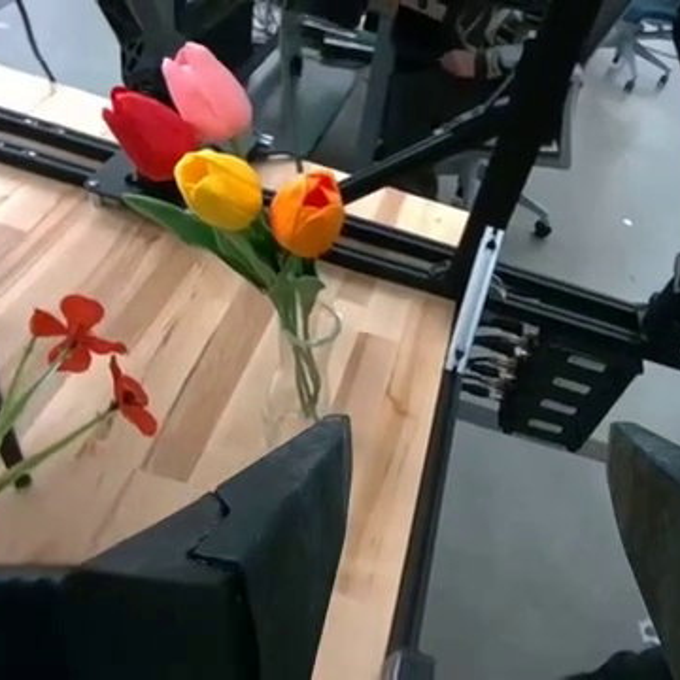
Operator: Compute the distance along the gripper's forward axis from the finger tips to the vase.
Robot: 36.9 centimeters forward.
Operator: Should the hand be moved left or right to match up with the vase?
Robot: Left, no doubt.
